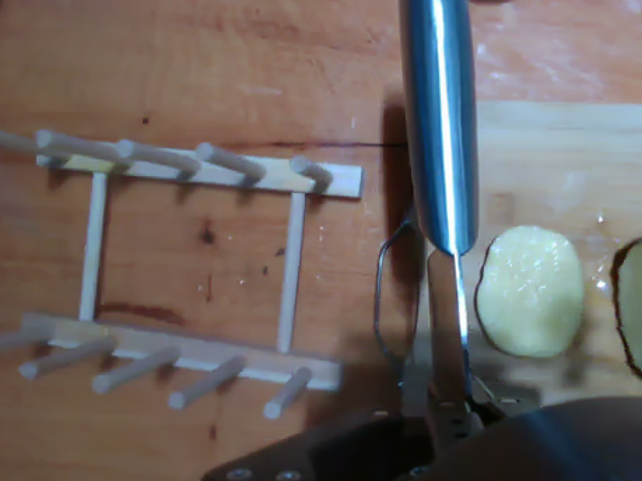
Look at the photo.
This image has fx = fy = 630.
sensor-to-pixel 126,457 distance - 0.430 meters
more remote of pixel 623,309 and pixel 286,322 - pixel 286,322
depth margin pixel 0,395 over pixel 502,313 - 0.071 meters
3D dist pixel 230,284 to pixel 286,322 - 0.045 meters
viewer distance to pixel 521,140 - 0.373 meters
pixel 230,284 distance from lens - 0.418 meters
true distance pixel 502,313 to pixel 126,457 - 0.265 meters
